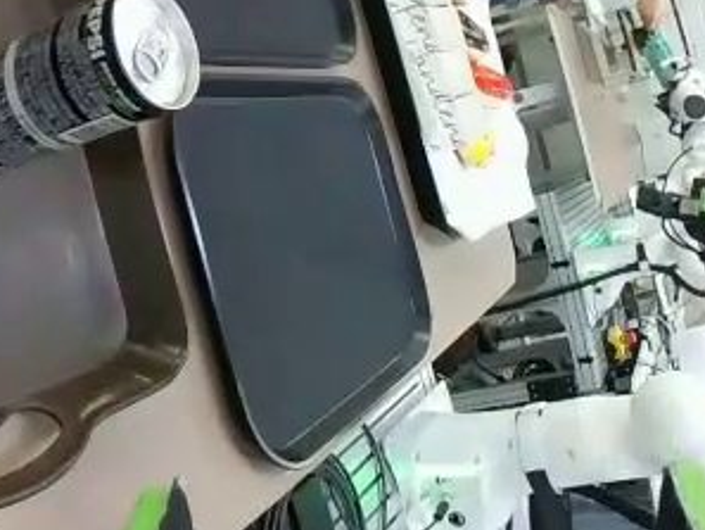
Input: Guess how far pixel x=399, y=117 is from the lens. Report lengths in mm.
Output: Roughly 867 millimeters.
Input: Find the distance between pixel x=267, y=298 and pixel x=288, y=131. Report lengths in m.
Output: Looks like 0.141 meters.
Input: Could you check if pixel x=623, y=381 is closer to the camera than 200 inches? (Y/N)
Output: Y
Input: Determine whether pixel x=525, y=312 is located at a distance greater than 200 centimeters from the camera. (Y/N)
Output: Y
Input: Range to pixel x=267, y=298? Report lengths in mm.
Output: I'd estimate 576 millimeters.
